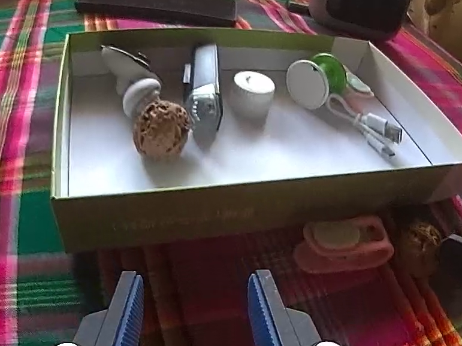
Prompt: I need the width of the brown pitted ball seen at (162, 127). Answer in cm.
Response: 3 centimetres

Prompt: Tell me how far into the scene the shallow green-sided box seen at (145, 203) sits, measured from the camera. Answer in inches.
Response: 5 inches

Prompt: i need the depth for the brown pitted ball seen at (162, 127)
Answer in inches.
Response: 7 inches

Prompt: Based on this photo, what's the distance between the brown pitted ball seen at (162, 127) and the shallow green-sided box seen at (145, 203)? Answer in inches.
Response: 2 inches

